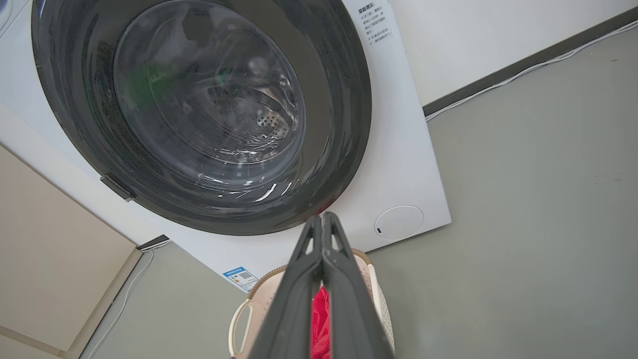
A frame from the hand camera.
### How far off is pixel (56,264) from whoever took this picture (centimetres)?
111.6 cm

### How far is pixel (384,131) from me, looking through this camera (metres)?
0.424 m

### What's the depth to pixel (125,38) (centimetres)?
33.3 cm

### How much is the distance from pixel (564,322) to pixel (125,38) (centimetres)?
76.3 cm

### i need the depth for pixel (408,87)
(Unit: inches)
15.0 in

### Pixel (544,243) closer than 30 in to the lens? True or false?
true

